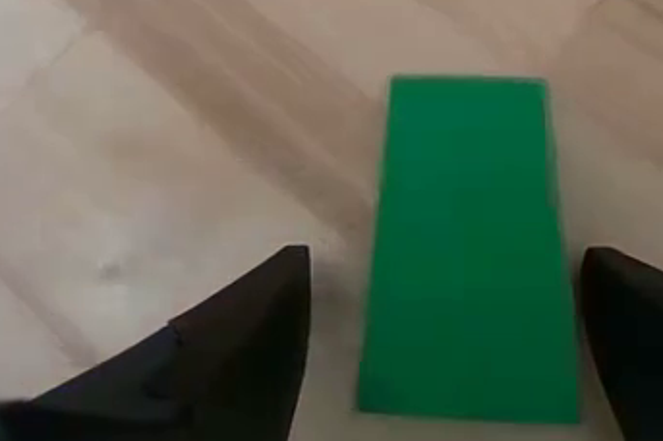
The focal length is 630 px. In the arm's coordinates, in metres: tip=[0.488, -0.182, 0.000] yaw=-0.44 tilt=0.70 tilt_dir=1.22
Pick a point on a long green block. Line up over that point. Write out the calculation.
Long green block: at (466, 207)
Spot straight below the gripper: (453, 283)
Offset right in the picture ≈ 0.002 m
Offset up in the picture ≈ 0.010 m
Picture right, in the arm's axes = (cos(yaw), sin(yaw)) = (cos(-0.44), sin(-0.44)) = (0.905, -0.426)
Picture up, in the arm's axes = (-sin(yaw), cos(yaw)) = (0.426, 0.905)
Move = offset right * picture right + offset up * picture up = 0.002 * (0.905, -0.426) + 0.010 * (0.426, 0.905) = (0.006, 0.008) m
New position = tip + move = (0.488, -0.182) + (0.006, 0.008) = (0.494, -0.174) m
Distance to move = sqrt(0.006^2 + 0.008^2) = 0.010 m
Lined up already (within 0.02 m)? 0.010 < 0.02, so yes
